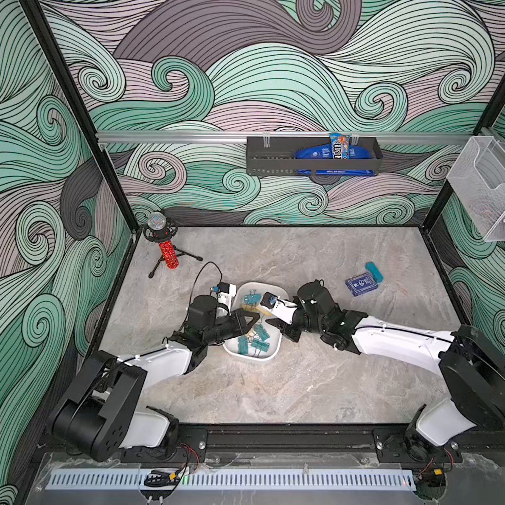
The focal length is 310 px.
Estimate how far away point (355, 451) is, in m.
0.745
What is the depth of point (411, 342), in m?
0.521
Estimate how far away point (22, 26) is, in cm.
71.7
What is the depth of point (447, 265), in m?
1.151
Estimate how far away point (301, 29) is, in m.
0.765
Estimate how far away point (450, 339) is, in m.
0.483
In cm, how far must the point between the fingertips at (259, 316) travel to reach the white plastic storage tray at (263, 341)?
10.0
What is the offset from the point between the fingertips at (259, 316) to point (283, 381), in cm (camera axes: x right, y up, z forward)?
6.7, -17.6, -1.6
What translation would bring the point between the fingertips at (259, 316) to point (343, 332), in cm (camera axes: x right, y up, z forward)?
17.7, 2.0, -24.2
